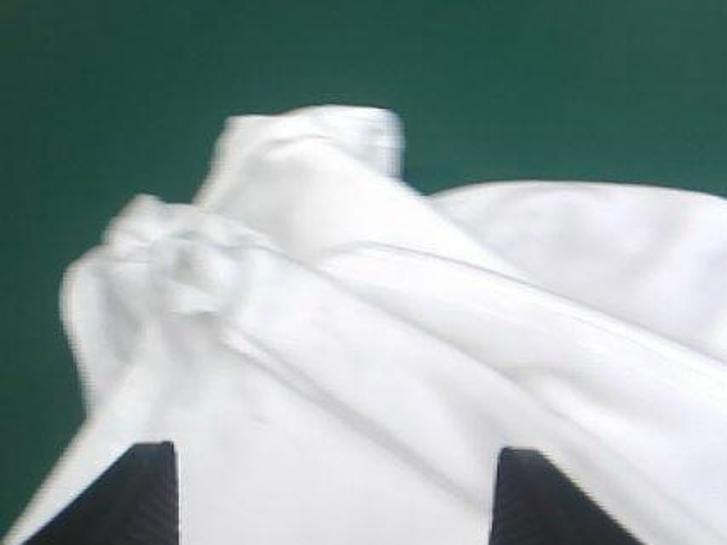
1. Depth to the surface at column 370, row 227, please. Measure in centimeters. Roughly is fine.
27
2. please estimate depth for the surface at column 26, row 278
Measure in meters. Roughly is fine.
0.35
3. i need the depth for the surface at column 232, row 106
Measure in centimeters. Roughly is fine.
33
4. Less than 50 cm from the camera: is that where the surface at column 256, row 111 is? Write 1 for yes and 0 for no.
1
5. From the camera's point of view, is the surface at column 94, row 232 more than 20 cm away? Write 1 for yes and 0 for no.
1
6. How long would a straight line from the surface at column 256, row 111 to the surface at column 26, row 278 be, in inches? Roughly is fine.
5
